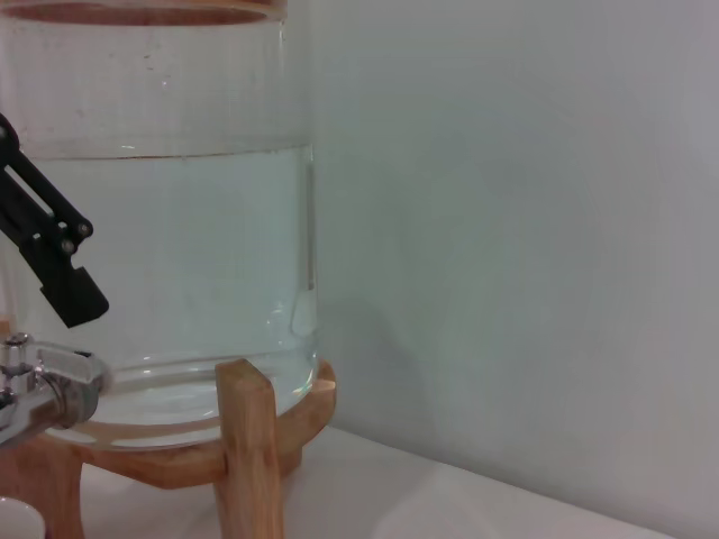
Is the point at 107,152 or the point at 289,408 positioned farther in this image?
the point at 289,408

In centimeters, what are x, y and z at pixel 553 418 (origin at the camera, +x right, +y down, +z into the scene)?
(11.9, 9.3, 43.7)

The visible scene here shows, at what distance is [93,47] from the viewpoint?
0.271 metres

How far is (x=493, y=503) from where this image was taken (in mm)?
439

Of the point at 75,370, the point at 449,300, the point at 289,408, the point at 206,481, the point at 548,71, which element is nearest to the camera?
the point at 75,370

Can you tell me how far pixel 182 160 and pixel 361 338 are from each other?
9.86 inches

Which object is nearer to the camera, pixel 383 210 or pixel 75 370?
pixel 75 370

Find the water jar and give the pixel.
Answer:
[170,248]

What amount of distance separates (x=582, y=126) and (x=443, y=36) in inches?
3.96

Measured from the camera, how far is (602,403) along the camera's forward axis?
0.416 meters

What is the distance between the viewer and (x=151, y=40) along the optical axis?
10.78 inches

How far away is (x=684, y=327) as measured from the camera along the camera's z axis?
37.8 centimetres

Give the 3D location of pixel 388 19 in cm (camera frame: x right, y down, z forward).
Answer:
(1.3, -15.9, 42.8)

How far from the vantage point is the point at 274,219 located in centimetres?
31.2

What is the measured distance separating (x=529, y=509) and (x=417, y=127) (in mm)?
252

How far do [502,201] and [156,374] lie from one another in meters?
0.226

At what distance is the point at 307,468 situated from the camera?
1.580 feet

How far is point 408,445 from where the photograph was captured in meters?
0.509
